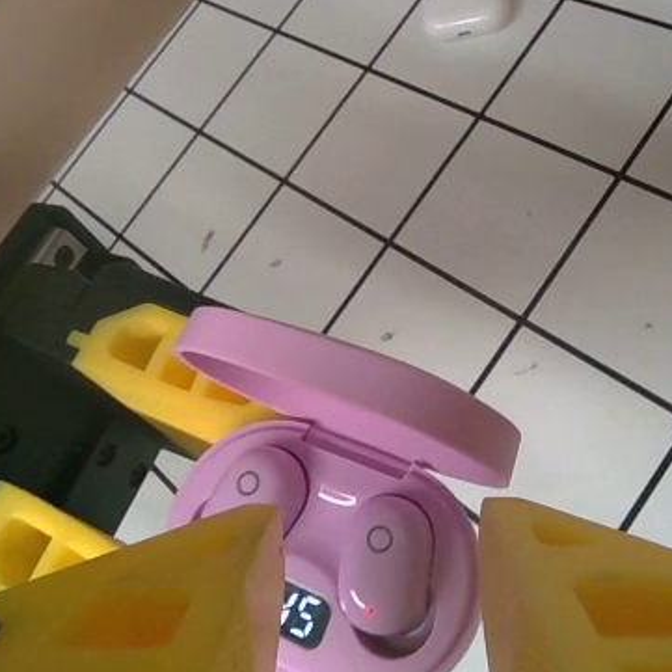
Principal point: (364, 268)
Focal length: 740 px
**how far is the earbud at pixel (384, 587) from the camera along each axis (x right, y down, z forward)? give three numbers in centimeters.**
(0.3, 4.8, 11.1)

